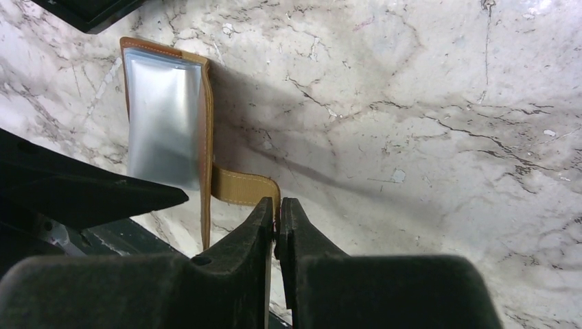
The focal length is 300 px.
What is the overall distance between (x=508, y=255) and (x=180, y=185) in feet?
0.681

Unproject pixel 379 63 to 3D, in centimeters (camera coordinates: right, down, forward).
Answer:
(4.1, -4.9, 14.2)

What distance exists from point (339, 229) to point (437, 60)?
11.0cm

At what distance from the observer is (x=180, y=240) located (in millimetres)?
290

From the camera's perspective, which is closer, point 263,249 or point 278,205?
point 263,249

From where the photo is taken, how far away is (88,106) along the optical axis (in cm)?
28.7

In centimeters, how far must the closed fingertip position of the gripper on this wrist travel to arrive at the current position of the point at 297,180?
4.4

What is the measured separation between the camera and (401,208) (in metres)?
0.162

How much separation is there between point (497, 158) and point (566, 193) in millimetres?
29

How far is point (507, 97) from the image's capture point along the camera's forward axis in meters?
0.121

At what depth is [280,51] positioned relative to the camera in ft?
0.542

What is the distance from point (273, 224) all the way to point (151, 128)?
13.0 cm

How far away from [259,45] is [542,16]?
128 mm

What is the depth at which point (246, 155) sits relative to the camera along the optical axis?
206mm

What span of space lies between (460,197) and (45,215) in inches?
8.74

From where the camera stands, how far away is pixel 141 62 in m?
0.202

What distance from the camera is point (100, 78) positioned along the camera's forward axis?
260mm

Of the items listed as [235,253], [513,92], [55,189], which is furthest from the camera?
[55,189]

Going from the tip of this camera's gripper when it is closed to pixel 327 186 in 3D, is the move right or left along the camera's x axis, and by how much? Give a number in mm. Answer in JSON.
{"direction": "right", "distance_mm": 28}

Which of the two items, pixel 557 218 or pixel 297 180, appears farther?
pixel 297 180

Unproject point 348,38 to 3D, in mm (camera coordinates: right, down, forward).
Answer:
(27, -62, 145)

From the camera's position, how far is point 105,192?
161mm

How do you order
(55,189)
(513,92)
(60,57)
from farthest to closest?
1. (60,57)
2. (55,189)
3. (513,92)

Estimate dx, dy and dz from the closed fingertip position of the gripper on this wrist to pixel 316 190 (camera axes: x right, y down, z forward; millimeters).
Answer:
(21, -3, 37)

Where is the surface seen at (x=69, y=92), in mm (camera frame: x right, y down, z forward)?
(-225, -75, 295)

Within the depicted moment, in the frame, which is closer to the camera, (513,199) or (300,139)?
(513,199)

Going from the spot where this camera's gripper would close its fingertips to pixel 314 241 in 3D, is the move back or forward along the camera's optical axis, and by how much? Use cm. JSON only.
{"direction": "back", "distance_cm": 5.9}
